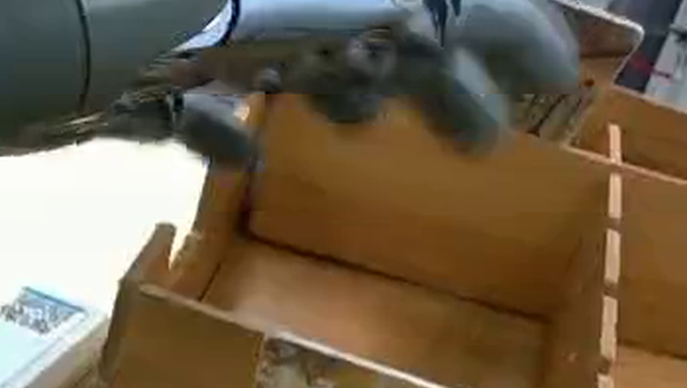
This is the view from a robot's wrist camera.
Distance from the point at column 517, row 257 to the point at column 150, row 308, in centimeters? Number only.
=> 12.1
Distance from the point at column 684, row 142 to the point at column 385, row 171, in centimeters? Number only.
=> 9.2
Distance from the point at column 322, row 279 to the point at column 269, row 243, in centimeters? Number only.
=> 2.1
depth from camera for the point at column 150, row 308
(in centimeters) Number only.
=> 17.0
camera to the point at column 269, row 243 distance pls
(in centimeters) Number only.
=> 25.9
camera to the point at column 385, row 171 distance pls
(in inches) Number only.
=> 9.6
